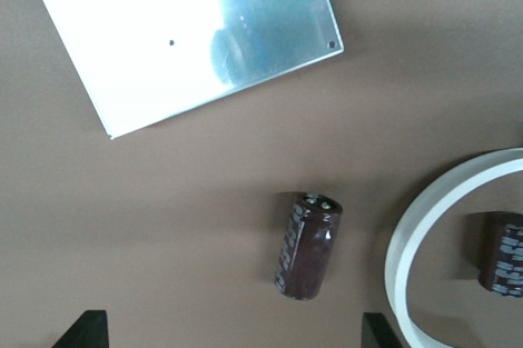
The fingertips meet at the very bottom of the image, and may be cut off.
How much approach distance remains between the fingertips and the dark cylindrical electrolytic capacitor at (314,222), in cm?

9.2 cm along the approach axis.

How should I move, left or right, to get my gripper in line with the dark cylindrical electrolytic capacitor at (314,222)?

For the dark cylindrical electrolytic capacitor at (314,222), it's right.

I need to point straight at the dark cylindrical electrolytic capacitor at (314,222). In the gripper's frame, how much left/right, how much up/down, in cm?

The sideways and vertical offset from the gripper's axis to the dark cylindrical electrolytic capacitor at (314,222) is 4.1 cm right and 2.5 cm up.

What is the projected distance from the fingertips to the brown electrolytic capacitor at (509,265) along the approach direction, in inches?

Estimated 3.7 in.

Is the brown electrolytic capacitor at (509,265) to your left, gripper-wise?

no

